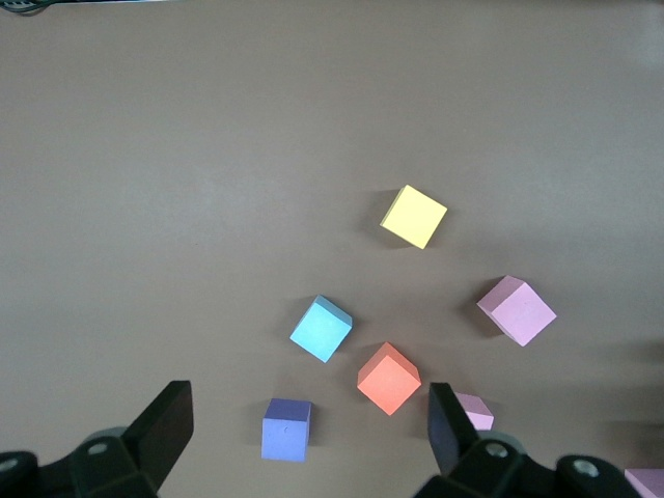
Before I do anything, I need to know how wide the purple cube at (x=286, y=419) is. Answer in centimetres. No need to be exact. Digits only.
6
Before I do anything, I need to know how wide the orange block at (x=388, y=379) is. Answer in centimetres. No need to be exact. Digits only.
7
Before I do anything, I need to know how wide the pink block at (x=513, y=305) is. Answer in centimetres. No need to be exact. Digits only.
8
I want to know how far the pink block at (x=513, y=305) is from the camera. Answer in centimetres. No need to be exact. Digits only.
52
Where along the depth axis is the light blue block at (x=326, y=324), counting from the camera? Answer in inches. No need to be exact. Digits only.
21
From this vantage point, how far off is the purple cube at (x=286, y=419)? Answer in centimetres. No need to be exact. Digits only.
55
